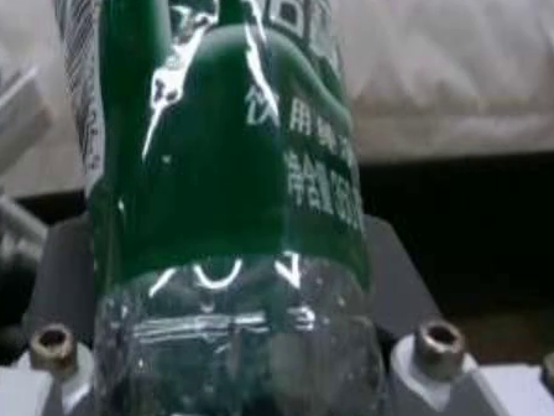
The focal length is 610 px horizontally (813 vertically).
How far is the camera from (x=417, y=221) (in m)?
0.938

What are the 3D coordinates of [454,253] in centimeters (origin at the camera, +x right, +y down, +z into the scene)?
(25.9, 5.2, 97.8)

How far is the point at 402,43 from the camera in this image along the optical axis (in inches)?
30.42

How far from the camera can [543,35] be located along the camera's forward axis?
0.820 meters

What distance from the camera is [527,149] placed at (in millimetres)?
861

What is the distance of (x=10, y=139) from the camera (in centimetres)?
30.0

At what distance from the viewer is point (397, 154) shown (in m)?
0.815

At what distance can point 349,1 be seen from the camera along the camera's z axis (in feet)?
2.404

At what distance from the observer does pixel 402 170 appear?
88.7cm

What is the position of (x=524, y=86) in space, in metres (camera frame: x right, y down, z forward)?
(0.300, -0.113, 0.826)

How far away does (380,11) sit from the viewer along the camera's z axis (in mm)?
756
